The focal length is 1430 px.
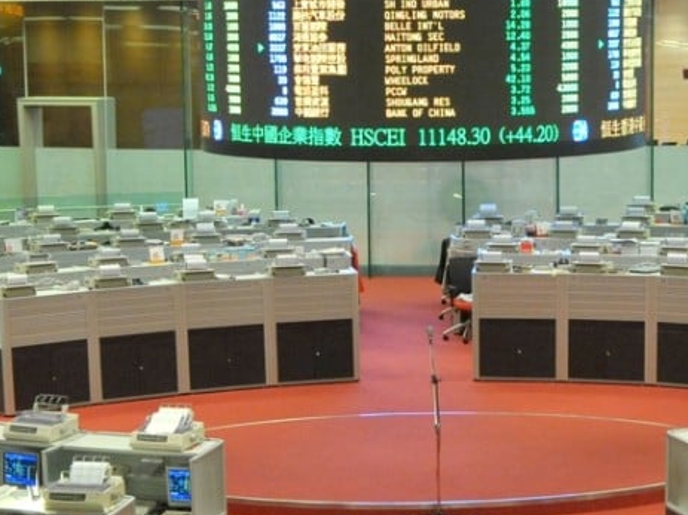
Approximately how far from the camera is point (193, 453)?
28.7 feet

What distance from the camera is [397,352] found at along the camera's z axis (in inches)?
642

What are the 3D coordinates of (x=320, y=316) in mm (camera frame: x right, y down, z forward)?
(-246, 623, 14958)

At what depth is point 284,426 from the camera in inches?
518

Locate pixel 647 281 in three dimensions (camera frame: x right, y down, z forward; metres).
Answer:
(3.09, 0.24, 14.39)

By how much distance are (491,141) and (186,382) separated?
5963 millimetres

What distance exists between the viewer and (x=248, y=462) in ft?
39.3

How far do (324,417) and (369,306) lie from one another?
19.6 ft

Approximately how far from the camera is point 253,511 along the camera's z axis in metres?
10.9

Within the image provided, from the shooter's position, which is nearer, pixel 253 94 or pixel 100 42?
pixel 253 94

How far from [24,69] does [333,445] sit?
50.3 ft

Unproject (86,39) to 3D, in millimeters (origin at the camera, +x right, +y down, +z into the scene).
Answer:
(-4504, -3834, 25499)

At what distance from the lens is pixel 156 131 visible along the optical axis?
2506cm

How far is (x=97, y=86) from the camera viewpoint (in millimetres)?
25515

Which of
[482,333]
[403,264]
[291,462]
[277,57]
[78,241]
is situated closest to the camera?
[277,57]

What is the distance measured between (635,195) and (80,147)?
9.73m

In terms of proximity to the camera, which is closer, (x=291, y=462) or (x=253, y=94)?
(x=253, y=94)

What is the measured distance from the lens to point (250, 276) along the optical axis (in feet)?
48.9

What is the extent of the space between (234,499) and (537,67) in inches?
157

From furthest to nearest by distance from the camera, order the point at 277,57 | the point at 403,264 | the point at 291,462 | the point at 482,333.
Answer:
the point at 403,264
the point at 482,333
the point at 291,462
the point at 277,57

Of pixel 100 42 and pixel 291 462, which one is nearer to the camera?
pixel 291 462

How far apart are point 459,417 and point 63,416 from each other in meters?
5.16

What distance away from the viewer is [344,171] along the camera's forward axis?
2273 cm
